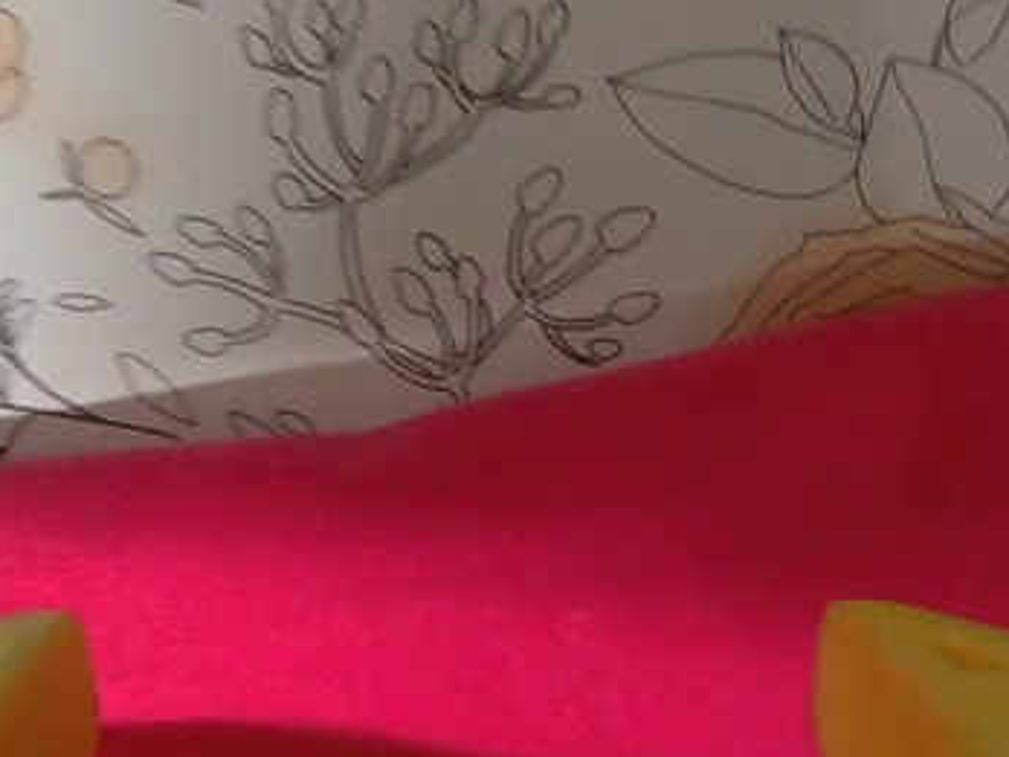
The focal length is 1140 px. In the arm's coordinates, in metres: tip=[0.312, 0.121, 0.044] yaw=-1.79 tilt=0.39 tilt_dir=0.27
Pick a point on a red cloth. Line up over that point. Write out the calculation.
Red cloth: at (453, 665)
Spot straight below the gripper: (496, 551)
Error right in the picture ≈ -0.004 m
Error up in the picture ≈ -0.013 m
Picture right, in the arm's axes = (cos(yaw), sin(yaw)) = (cos(-1.79), sin(-1.79)) = (-0.217, -0.976)
Picture up, in the arm's axes = (-sin(yaw), cos(yaw)) = (0.976, -0.217)
Move = error right · picture right + error up · picture up = -0.004 · (-0.217, -0.976) + (-0.013) · (0.976, -0.217) = (-0.012, 0.007) m
Target = tip + move = (0.312, 0.121) + (-0.012, 0.007) = (0.300, 0.128) m
Length of the move = √((-0.012)² + 0.007²) = 0.014 m
Lined up before moving (within 0.02 m)? 0.014 < 0.02, so yes
